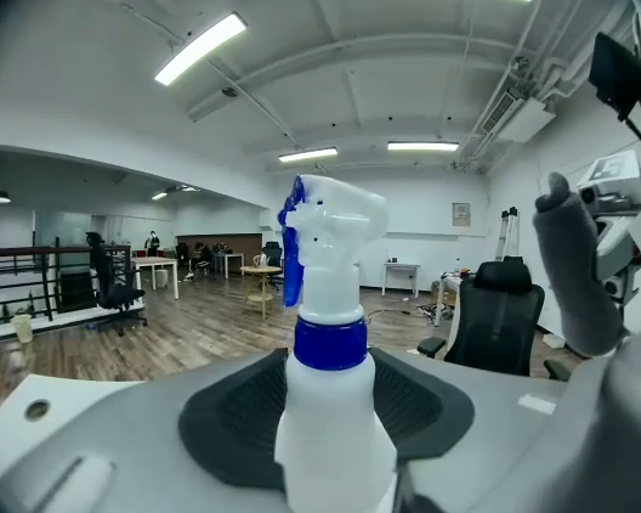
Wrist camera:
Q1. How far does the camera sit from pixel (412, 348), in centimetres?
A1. Approx. 171.7 cm.

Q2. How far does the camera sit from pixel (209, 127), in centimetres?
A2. Approx. 288.5 cm.

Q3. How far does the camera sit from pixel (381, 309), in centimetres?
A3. Approx. 292.7 cm.

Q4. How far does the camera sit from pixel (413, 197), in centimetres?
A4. Approx. 368.6 cm.

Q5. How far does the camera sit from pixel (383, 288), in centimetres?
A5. Approx. 390.9 cm.

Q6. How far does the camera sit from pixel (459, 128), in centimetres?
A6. Approx. 233.3 cm.

